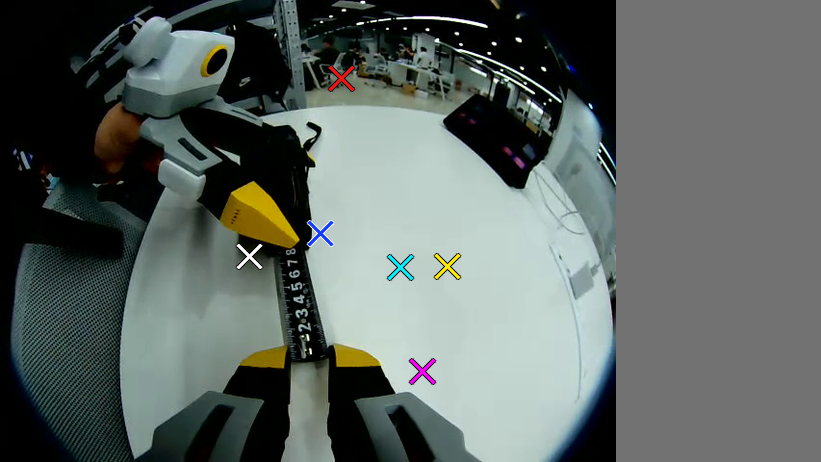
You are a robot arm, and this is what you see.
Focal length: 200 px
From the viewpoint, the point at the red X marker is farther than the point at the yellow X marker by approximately 309.1 centimetres.
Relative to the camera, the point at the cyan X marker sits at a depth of 15.3 centimetres.
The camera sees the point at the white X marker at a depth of 17.9 centimetres.
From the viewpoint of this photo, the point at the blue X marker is 18.5 centimetres away.
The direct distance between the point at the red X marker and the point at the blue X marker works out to 471.7 centimetres.
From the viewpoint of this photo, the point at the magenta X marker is 10.7 centimetres away.
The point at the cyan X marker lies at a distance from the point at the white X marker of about 13.1 centimetres.
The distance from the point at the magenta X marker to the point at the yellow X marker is 9.1 centimetres.
